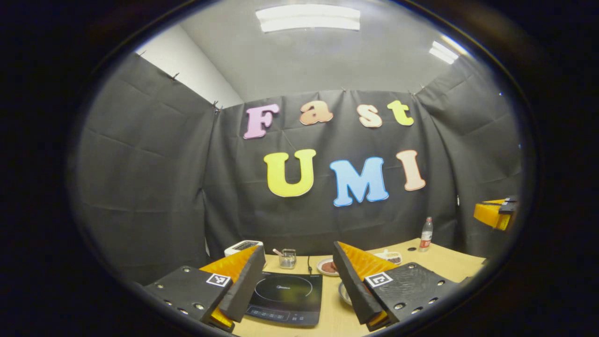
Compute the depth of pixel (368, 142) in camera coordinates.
around 98.9 cm
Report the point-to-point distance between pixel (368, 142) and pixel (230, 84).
around 259.0 cm
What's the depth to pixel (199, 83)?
around 133.4 cm
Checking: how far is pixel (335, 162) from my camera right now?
around 98.1 cm
